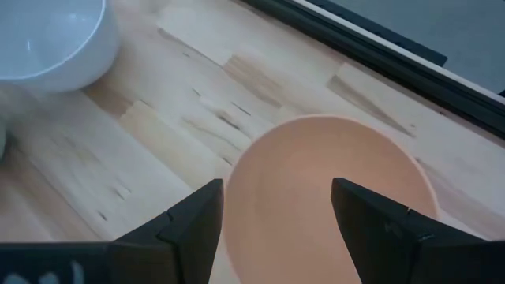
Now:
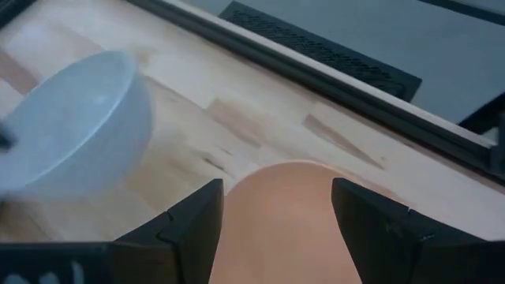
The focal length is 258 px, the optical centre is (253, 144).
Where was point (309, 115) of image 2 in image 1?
[334, 77]
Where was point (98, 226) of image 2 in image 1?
[105, 181]
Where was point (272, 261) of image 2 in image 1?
[288, 225]
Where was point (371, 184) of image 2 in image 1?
[398, 151]
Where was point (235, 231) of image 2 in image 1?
[252, 190]
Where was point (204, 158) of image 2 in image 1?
[219, 116]
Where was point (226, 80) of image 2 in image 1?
[244, 35]
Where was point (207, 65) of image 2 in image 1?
[225, 19]
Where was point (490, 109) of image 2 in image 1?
out of view
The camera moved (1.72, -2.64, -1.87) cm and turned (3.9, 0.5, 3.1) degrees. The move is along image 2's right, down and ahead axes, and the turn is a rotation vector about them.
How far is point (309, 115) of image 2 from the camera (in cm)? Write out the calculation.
Match in image 1: (334, 77)
Lens distortion: small
Corrected for the turn = (334, 77) rotated by (-3.9, -0.5, -3.1) degrees = (327, 91)
Parallax in y = 91 - 115 = -24 px
Pixels from centre = 91 - 144 = -53 px
Depth = (focal length * move down - pixels from centre * move ahead) / parallax = (258 * (-2.64) - (-53) * (-1.87)) / (-24) = (-681.12 - 99.11) / (-24) = -780.23 / (-24) = 32.5 cm
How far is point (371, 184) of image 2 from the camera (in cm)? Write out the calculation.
Match in image 1: (398, 151)
Lens distortion: small
Corrected for the turn = (398, 151) rotated by (-3.9, -0.5, -3.1) degrees = (396, 161)
Parallax in x = 396 - 371 = 25 px
Pixels from centre = 396 - 253 = 143 px
Depth = (focal length * move right - pixels from centre * move ahead) / parallax = (258 * 1.72 - 143 * (-1.87)) / 25 = (443.76 - (-267.41)) / 25 = 711.17 / 25 = 28.4 cm
